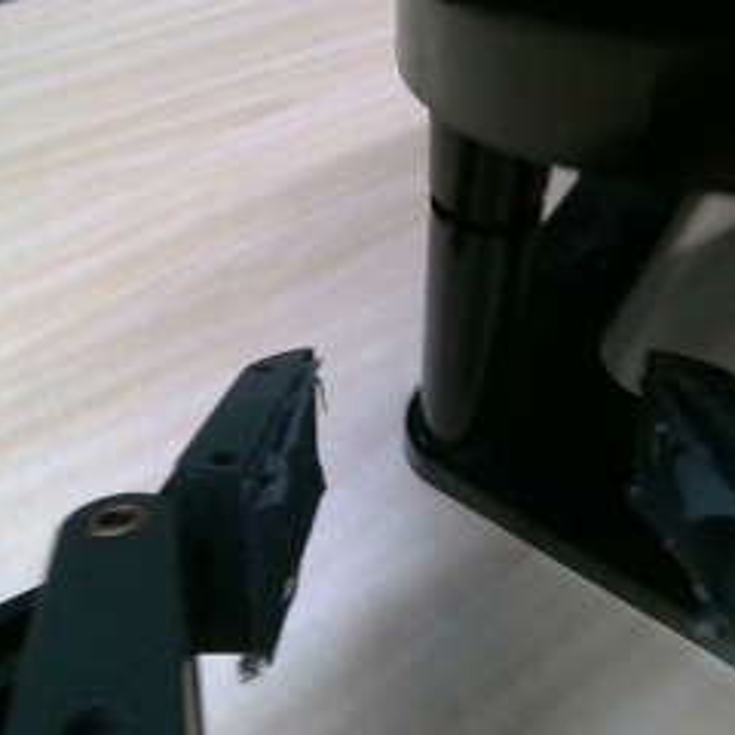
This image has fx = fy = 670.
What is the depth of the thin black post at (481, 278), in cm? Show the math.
Real span ≈ 1.5 cm
Edge pixels: (427, 276), (525, 280)
Apparent span = √((525 − 427)² + (280 − 276)²) = 98 px
Depth = focal length × real span ÷ apparent span = 670 × 1.5 ÷ 98 = 10.3 cm
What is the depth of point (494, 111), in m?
0.070
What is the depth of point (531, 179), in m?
0.087
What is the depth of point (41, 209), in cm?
19.7
